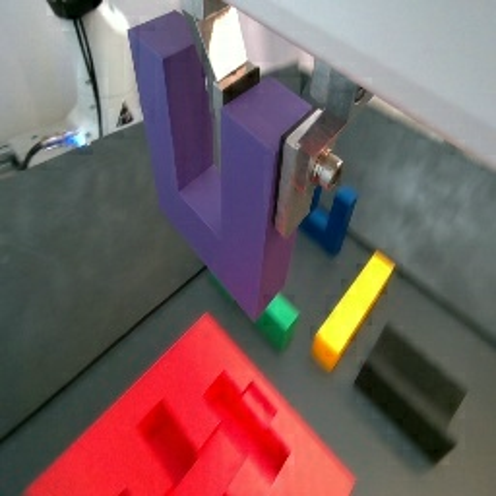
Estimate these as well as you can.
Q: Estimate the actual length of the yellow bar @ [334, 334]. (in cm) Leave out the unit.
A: 21
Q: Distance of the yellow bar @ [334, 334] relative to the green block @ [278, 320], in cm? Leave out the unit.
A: 8
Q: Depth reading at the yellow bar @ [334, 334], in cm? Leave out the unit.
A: 44
